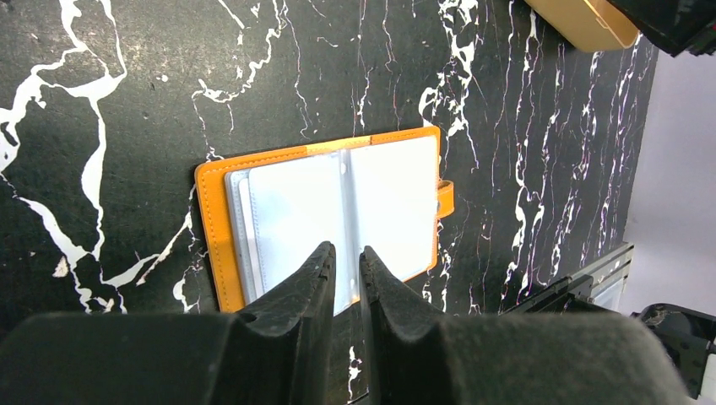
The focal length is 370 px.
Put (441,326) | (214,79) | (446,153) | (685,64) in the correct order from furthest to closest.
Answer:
(685,64)
(446,153)
(214,79)
(441,326)

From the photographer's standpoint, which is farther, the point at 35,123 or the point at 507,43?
the point at 507,43

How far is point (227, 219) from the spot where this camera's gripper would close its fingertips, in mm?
58

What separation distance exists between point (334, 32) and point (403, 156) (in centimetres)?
7.9

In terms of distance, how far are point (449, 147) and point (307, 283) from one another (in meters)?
0.202

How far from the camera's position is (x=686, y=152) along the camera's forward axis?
564 millimetres

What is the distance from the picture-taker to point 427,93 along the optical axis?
0.244m

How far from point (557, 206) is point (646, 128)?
331mm

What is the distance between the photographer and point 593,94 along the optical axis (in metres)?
0.423

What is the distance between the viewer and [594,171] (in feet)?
1.547

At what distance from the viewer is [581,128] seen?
41.9 centimetres

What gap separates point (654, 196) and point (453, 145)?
21.39 inches

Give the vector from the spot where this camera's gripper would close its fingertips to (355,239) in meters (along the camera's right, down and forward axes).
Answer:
(0.005, 0.002, 0.064)

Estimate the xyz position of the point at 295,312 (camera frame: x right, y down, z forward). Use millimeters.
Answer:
(-12, 23, 78)

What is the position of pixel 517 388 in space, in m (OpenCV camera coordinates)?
(0.013, 0.015, 0.029)

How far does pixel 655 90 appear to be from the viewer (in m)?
0.579

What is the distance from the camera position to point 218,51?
15.7 centimetres

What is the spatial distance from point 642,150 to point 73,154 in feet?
2.476

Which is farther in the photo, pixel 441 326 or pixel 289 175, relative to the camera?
pixel 289 175

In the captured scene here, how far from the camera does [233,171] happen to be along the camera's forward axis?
16.2cm

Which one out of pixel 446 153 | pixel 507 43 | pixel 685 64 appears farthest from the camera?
pixel 685 64

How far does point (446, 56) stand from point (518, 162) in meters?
0.143

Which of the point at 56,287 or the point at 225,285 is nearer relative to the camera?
the point at 56,287

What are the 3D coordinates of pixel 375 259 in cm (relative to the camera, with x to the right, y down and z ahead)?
(0.8, 1.7, 12.0)

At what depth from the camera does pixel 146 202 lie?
0.493ft

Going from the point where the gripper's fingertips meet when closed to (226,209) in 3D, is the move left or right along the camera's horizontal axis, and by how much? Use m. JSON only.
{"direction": "left", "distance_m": 0.054}

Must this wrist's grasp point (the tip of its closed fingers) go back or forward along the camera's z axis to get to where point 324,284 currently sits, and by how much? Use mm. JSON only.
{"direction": "back", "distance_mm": 46}
